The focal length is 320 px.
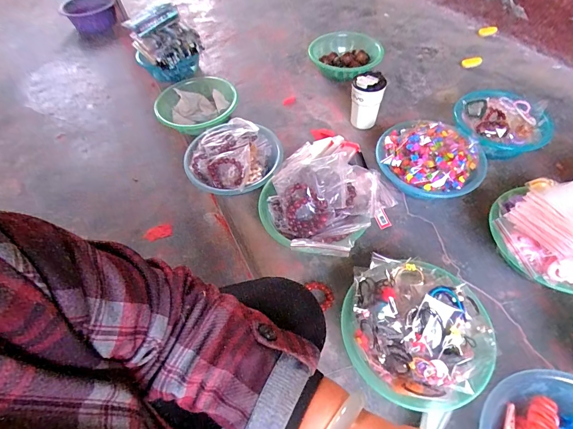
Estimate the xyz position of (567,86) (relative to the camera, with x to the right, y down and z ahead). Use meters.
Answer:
(0.846, -0.386, 0.978)

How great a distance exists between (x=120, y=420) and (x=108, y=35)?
7.314 ft

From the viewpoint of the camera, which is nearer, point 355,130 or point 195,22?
point 355,130

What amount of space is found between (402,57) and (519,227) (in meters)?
0.753

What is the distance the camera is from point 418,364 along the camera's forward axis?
497 mm

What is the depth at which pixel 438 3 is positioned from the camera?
1289mm

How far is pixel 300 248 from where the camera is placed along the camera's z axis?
2.046 feet

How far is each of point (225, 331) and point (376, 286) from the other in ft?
1.073

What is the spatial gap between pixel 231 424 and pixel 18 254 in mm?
222

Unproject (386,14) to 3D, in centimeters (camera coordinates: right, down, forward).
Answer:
(38.9, -77.6, 125.7)

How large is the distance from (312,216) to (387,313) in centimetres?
23.2

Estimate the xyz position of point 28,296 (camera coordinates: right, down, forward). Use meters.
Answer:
(-0.149, 0.047, 0.187)

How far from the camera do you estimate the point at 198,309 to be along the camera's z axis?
12.32 inches

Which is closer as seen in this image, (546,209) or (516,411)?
(516,411)

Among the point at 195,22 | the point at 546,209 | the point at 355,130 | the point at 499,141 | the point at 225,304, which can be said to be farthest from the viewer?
the point at 195,22

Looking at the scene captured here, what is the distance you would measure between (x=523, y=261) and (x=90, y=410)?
26.73 inches

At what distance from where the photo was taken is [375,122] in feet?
3.017

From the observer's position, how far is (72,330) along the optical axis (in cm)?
20.9

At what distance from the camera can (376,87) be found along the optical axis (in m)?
0.812

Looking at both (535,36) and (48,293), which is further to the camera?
(535,36)

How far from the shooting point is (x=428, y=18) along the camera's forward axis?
1.246m

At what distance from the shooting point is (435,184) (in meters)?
0.701

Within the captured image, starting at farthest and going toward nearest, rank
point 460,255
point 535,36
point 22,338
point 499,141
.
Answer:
point 535,36
point 499,141
point 460,255
point 22,338
